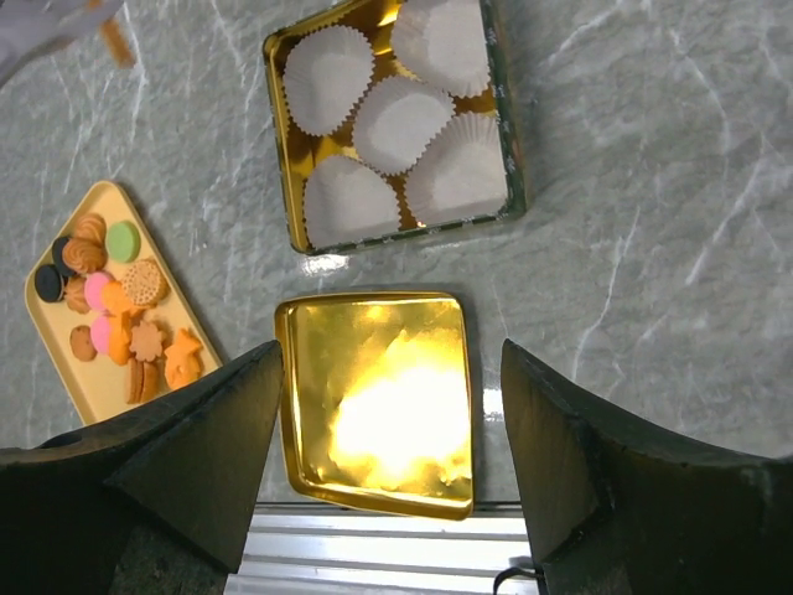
Question: camera to the yellow tray at pixel column 376, row 408 distance pls
(Unit: inches) Digits only.
Answer: 16.0

Question: Which way is the yellow tray at pixel column 376, row 408 from the fingertips, left or right, and how far? (Unit: inches)
Answer: left by 0.8

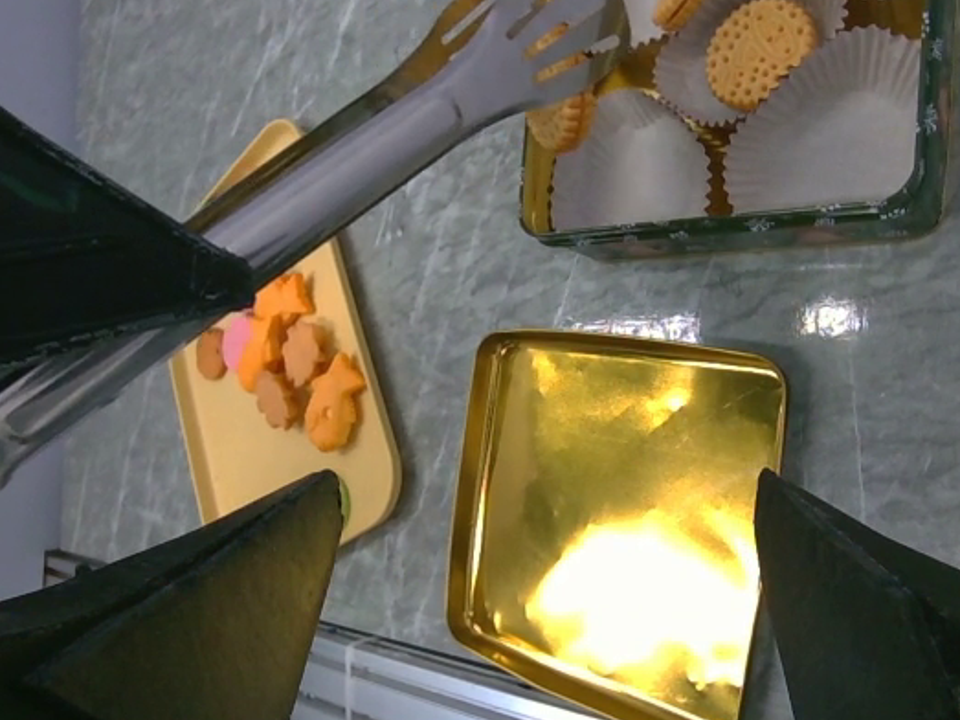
Question: camera to the orange cookie at pixel column 764, row 39 distance pls
(Unit: inches) Digits only.
Answer: 11.9

Question: Which way is the orange cookie at pixel column 764, row 39 from the fingertips, left or right, and how far? (Unit: inches)
Answer: right by 3.4

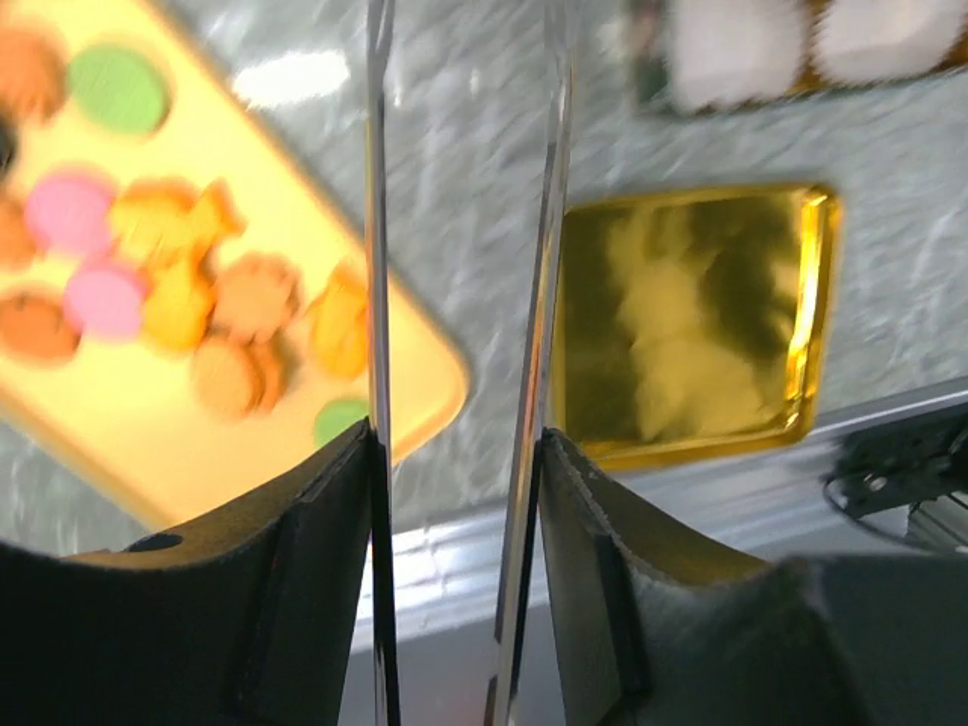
Question: camera to the yellow tray at pixel column 118, row 415 distance pls
(Unit: inches) Digits only.
Answer: 13.9

Question: Which way is the yellow tray at pixel column 118, row 415 from the fingertips, left or right, and how far? (Unit: inches)
Answer: left by 8.4

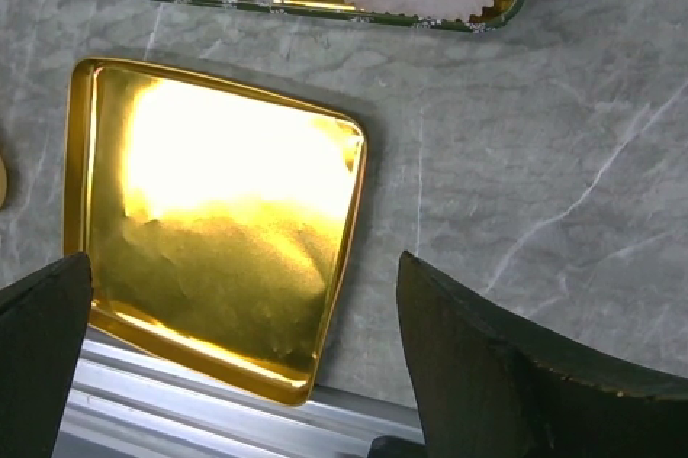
Question: camera to the yellow tray at pixel column 212, row 189 distance pls
(Unit: inches) Digits only.
Answer: 12.8

Question: Which way is the yellow tray at pixel column 212, row 189 from the fingertips, left or right, and how far? (Unit: inches)
Answer: left by 0.9

